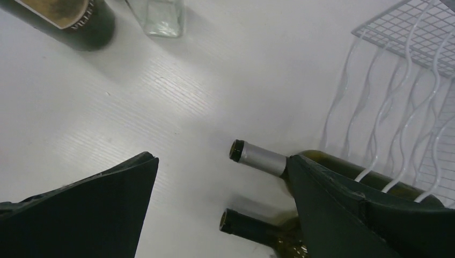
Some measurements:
the plain-necked bottle at (251, 227) distance along gripper axis = 0.01 metres.
the foil-necked bottle at (262, 159) camera range = 0.29 metres.
the plain-necked bottle at (251, 227) horizontal side vs hand = Right.
